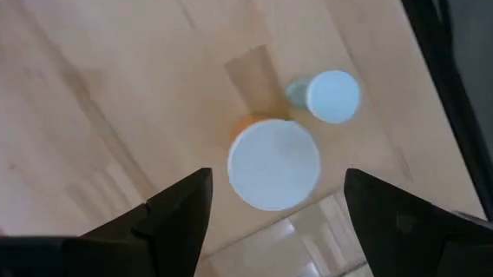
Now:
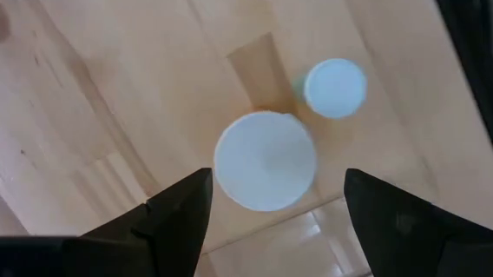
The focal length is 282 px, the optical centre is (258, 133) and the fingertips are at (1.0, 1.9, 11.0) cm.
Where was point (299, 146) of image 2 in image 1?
[304, 150]
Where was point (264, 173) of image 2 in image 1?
[274, 175]
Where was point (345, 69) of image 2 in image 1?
[342, 80]
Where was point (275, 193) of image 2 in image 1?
[284, 193]
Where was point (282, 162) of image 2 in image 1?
[290, 166]
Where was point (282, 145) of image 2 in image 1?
[290, 150]
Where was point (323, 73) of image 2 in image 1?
[323, 83]
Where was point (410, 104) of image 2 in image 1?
[391, 109]
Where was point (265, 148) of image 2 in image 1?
[275, 153]
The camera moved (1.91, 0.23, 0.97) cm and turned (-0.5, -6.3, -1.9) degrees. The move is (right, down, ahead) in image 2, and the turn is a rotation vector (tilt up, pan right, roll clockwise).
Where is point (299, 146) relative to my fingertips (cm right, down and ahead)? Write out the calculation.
Same point in image 1: (304, 150)
Lens distortion: small
Without the rotation = (304, 150) rotated by (0.5, 6.3, 1.9) degrees = (336, 150)
Shift in x = 336 - 299 = 37 px
Pixels from centre = 336 - 258 = 78 px
Depth = (focal length * move right - pixels from centre * move ahead) / shift = (282 * 1.91 - 78 * 0.97) / 37 = (538.62 - 75.66) / 37 = 462.96 / 37 = 12.5 cm
Right of the camera = (x - centre x) * depth / focal length = (299 - 258) * 12.5 / 282 = 1.8 cm
Down from the camera = (y - centre y) * depth / focal length = (146 - 133) * 12.5 / 282 = 0.6 cm
Offset = (right, down, depth) - fingertips = (1.8, 0.6, 12.5) - (1.0, 1.9, 11.0) = (0.8, -1.3, 1.5) cm
Between the fingers? no
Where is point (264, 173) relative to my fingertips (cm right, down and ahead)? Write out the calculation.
Same point in image 1: (274, 175)
Lens distortion: small
Without the rotation = (274, 175) rotated by (0.5, 6.3, 1.9) degrees = (304, 174)
Shift in x = 304 - 264 = 40 px
Pixels from centre = 304 - 258 = 46 px
Depth = (focal length * move right - pixels from centre * move ahead) / shift = (282 * 1.91 - 46 * 0.97) / 40 = (538.62 - 44.62) / 40 = 494 / 40 = 12.3 cm
Right of the camera = (x - centre x) * depth / focal length = (264 - 258) * 12.3 / 282 = 0.3 cm
Down from the camera = (y - centre y) * depth / focal length = (173 - 133) * 12.3 / 282 = 1.7 cm
Offset = (right, down, depth) - fingertips = (0.3, 1.7, 12.3) - (1.0, 1.9, 11.0) = (-0.7, -0.2, 1.3) cm
Between the fingers? maybe
